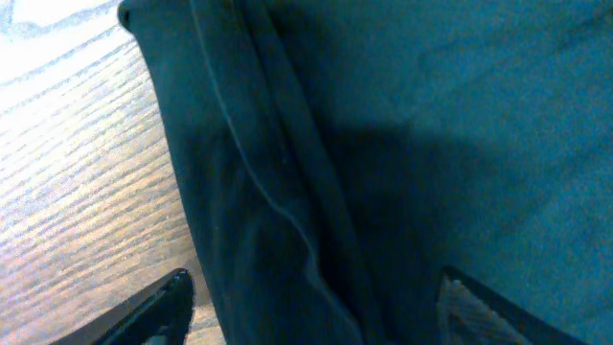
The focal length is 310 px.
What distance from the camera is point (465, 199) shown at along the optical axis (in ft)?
0.360

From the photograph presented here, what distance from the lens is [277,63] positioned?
0.419 feet

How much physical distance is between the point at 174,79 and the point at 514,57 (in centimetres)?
13.7

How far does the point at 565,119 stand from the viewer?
10.8cm

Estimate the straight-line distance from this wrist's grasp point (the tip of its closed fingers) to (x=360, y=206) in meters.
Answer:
0.037

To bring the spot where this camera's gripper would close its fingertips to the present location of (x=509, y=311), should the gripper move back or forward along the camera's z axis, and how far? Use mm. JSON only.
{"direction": "back", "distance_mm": 31}

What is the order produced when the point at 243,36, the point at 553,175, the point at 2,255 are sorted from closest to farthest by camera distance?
1. the point at 553,175
2. the point at 243,36
3. the point at 2,255

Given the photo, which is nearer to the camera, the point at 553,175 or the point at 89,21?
the point at 553,175

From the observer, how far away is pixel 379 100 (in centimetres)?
11.9

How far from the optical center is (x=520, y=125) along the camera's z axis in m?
0.111

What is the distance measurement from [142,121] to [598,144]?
0.184 m

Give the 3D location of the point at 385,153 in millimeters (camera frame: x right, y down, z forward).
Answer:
(29, -7, 117)

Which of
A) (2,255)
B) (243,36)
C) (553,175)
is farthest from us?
(2,255)

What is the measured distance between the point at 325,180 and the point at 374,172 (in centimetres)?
1.9

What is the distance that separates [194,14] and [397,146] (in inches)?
4.03

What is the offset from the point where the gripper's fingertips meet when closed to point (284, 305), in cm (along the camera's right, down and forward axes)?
(-0.8, 1.6, 2.1)

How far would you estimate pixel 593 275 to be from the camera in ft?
0.332

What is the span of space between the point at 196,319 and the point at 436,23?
0.498 feet

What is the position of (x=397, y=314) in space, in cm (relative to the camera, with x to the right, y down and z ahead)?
(3.1, 5.1, 11.1)

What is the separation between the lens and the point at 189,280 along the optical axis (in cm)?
9.4

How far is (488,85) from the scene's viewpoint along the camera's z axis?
113 mm

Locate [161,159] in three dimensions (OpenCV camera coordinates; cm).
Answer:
(-6.8, -0.6, 14.3)

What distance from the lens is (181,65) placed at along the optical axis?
0.444 ft

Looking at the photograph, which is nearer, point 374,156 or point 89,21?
point 374,156

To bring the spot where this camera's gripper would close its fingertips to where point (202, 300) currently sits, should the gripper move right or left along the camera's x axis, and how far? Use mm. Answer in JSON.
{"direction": "left", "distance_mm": 44}

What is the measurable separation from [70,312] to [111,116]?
9.5 cm

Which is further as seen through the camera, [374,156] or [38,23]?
[38,23]
